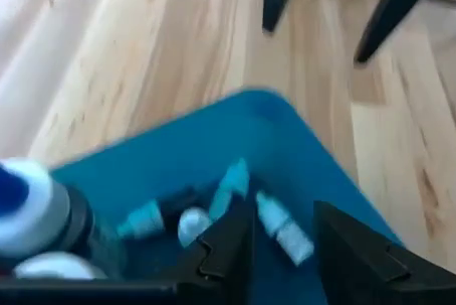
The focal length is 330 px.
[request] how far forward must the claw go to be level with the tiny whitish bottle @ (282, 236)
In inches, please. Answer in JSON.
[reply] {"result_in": 2.4}
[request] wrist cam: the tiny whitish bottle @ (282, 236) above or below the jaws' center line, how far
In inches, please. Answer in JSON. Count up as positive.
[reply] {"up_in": -1.8}
